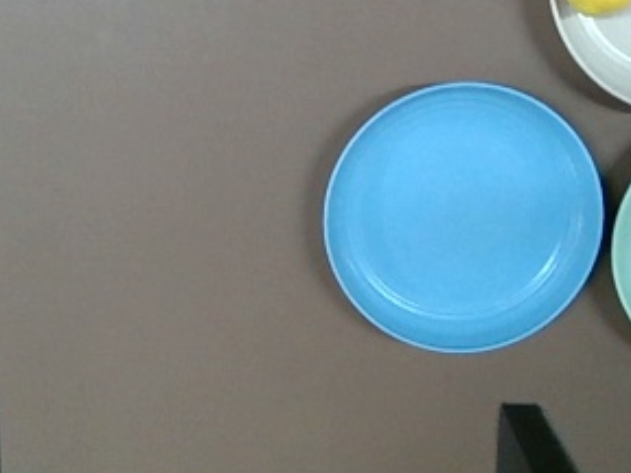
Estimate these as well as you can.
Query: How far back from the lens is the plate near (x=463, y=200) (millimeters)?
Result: 621 millimeters.
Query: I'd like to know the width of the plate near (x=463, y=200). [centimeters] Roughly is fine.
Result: 20 centimeters.
